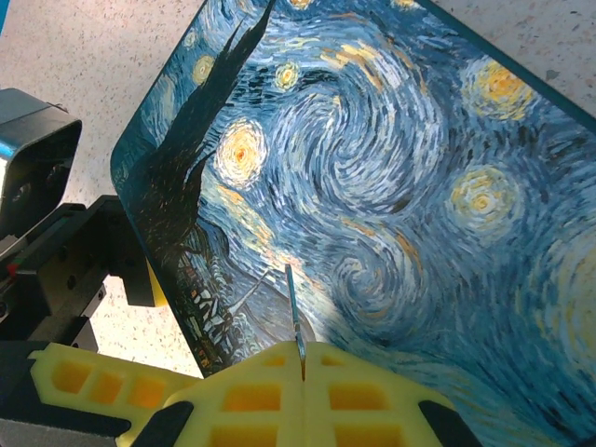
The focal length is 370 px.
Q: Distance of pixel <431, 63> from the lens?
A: The camera is 9.0 cm from pixel <431, 63>.
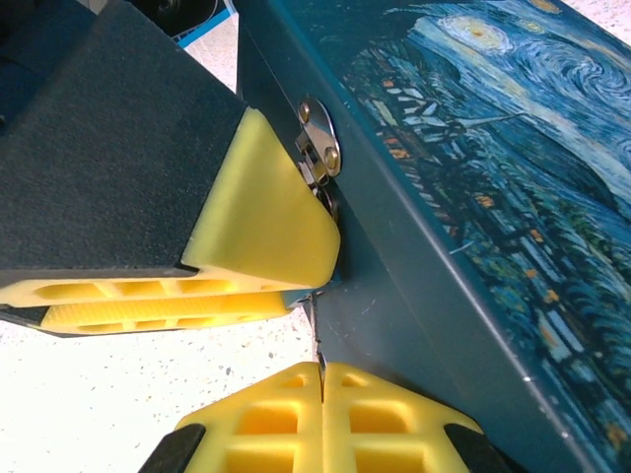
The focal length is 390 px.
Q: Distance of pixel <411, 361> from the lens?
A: The camera is 8.4 cm from pixel <411, 361>.
